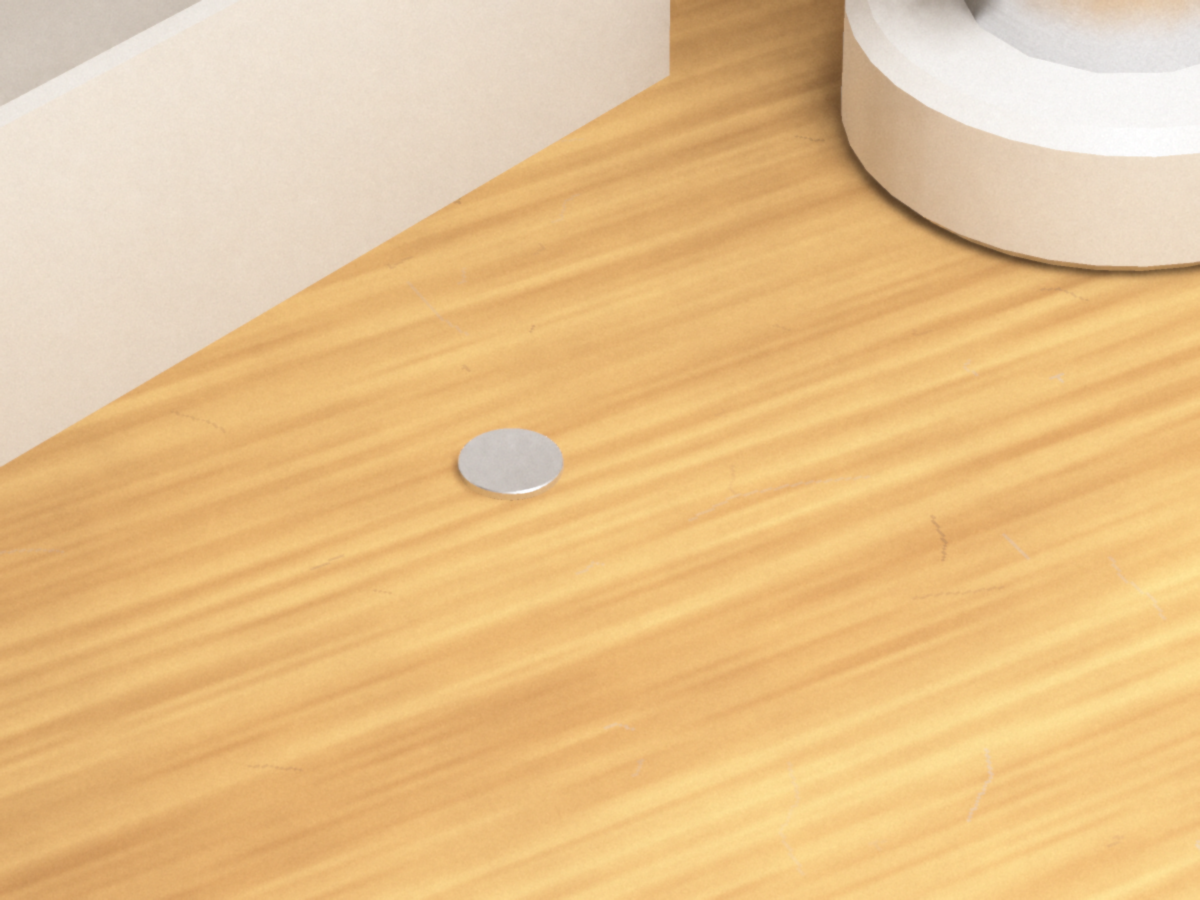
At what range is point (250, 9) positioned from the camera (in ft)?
2.92

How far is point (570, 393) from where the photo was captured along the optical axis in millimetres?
913

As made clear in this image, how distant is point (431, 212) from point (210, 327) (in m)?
0.06

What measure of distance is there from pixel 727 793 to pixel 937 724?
0.04 metres

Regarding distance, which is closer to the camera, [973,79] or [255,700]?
[255,700]

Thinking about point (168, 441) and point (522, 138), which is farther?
point (522, 138)

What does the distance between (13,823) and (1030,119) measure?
0.844 feet

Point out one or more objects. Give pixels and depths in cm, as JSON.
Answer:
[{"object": "coin", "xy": [510, 464], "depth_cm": 89.2}]

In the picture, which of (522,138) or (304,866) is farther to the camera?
(522,138)

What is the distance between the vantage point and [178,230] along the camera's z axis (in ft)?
2.96

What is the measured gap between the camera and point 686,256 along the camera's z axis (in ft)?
3.12

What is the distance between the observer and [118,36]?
3.314 feet

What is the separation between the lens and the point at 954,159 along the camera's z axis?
3.082ft

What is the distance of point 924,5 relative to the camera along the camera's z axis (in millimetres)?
960

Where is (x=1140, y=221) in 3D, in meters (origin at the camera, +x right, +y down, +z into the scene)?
(0.109, -0.046, 0.933)

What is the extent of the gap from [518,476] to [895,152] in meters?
0.12

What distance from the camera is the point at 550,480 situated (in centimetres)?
88.8

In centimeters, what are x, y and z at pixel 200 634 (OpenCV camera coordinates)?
(-7.4, 3.4, 85.5)
